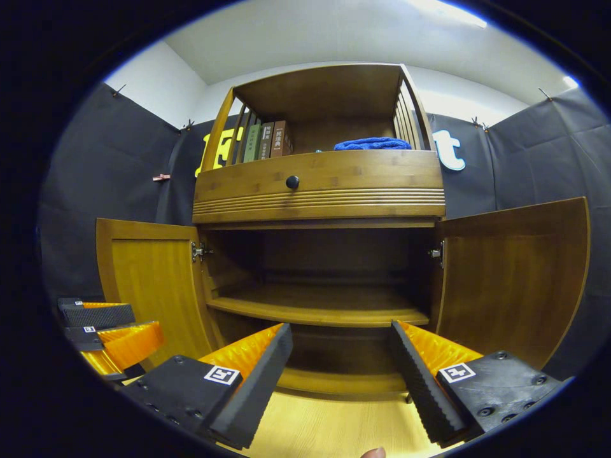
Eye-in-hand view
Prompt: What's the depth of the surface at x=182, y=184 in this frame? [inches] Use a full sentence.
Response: From the lens, the surface at x=182, y=184 is about 36.4 in away.

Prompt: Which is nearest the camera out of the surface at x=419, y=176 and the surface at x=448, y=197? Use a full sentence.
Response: Of the surface at x=419, y=176 and the surface at x=448, y=197, the one in front from the camera's view is the surface at x=419, y=176.

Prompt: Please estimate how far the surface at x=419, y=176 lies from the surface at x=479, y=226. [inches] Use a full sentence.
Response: Between the surface at x=419, y=176 and the surface at x=479, y=226, the distance is 6.7 in.

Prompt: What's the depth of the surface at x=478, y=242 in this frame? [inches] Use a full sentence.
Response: Along the camera's viewing axis, the surface at x=478, y=242 is 7.7 in out.

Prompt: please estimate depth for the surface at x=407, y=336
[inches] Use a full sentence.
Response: The distance between the lens and the surface at x=407, y=336 is 4.0 in.

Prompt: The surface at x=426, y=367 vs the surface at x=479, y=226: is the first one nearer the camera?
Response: yep

